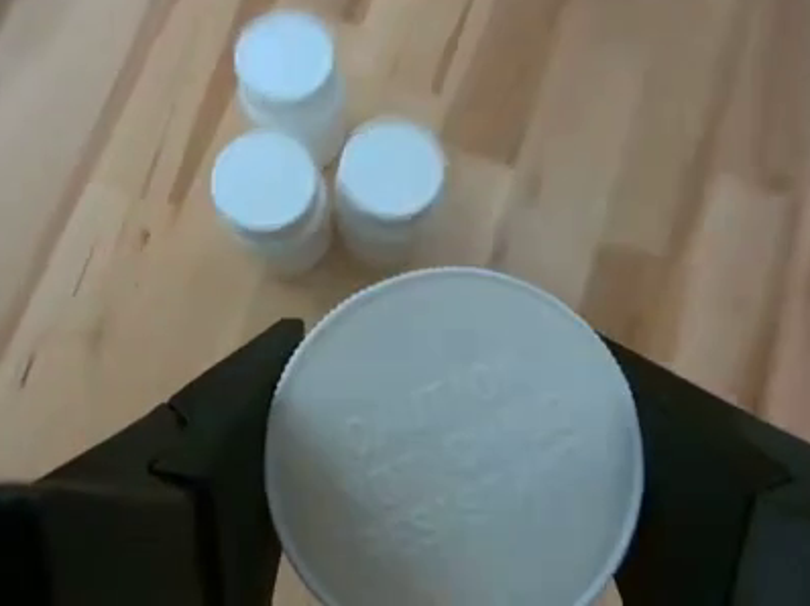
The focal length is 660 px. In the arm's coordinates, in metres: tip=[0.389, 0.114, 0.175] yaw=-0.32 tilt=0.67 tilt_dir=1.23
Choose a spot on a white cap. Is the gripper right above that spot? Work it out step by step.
White cap: pixel (452, 434)
Going straight down, the gripper lands at: (444, 360)
Error right in the picture ≈ -0.003 m
Error up in the picture ≈ -0.014 m
Picture right, in the arm's axes = (cos(yaw), sin(yaw)) = (cos(-0.32), sin(-0.32)) = (0.949, -0.315)
Picture up, in the arm's axes = (-sin(yaw), cos(yaw)) = (0.315, 0.949)
Move = error right * picture right + error up * picture up = -0.003 * (0.949, -0.315) + (-0.014) * (0.315, 0.949) = (-0.007, -0.012) m
New position = tip + move = (0.389, 0.114) + (-0.007, -0.012) = (0.382, 0.102) m
Length of the move = sqrt((-0.007)^2 + (-0.012)^2) = 0.014 m
Lined up (within 0.02 m)? 0.014 < 0.02, so yes
